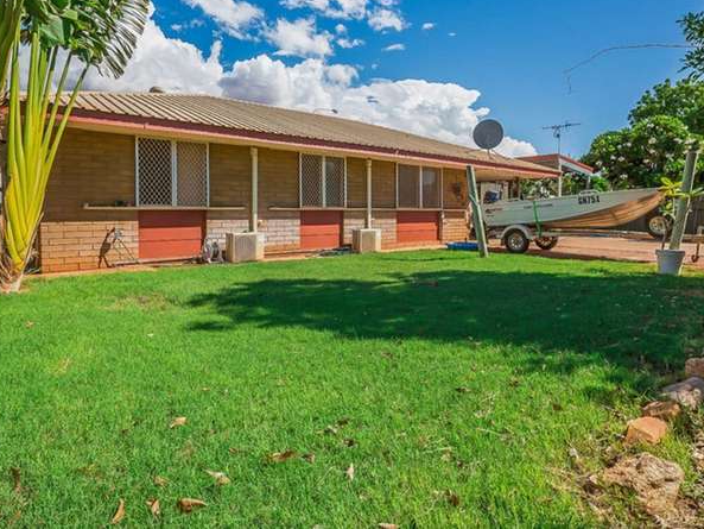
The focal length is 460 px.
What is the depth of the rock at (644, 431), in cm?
235.7
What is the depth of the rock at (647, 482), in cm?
199.2
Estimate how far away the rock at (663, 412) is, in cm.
255.5
